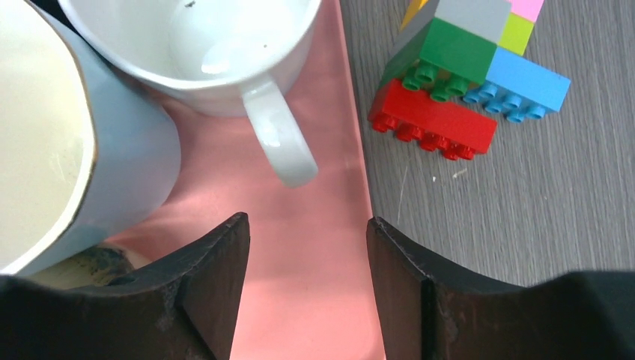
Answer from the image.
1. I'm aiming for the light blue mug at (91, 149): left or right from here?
left
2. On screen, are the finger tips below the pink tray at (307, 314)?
no
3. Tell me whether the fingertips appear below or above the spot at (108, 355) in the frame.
above
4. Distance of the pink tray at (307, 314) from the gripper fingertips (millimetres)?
82 millimetres
